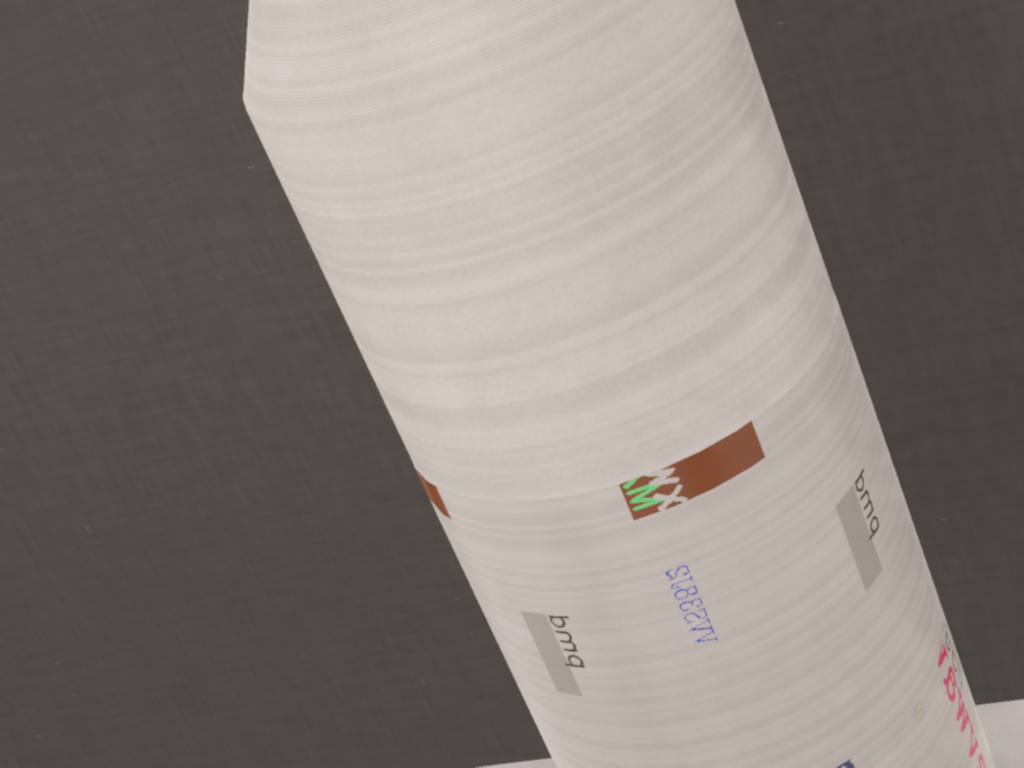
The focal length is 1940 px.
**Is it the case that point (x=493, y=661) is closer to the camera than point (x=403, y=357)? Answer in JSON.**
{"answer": false}

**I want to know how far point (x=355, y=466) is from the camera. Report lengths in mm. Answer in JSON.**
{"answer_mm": 682}

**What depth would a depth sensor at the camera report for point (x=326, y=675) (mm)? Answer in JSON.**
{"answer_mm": 740}

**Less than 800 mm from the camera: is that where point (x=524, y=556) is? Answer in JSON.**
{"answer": true}

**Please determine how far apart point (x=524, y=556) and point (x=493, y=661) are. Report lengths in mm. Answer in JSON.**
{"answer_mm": 366}

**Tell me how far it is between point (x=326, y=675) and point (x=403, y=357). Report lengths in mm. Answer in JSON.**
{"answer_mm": 417}

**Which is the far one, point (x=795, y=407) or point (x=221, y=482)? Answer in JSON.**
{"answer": "point (x=221, y=482)"}

